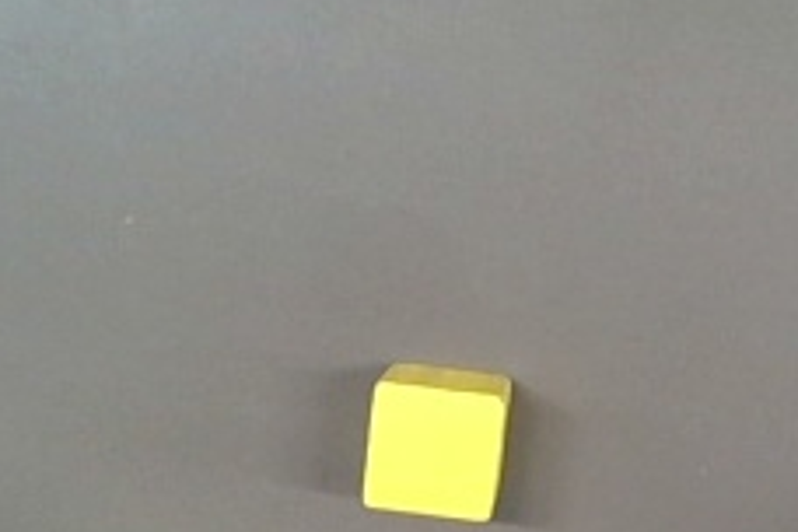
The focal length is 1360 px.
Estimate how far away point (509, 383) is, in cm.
54.6
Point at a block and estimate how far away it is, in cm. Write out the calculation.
Pixel: (435, 446)
Edge pixels: (364, 434), (510, 451)
Span in pixels = sqrt((510 - 364)^2 + (451 - 434)^2) = 147 px
Actual span: about 5.5 cm
Distance = focal length * actual span / span in pixels = 1360 * 5.5 / 147 = 50.9 cm
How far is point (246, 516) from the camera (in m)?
0.57
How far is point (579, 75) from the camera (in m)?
0.53
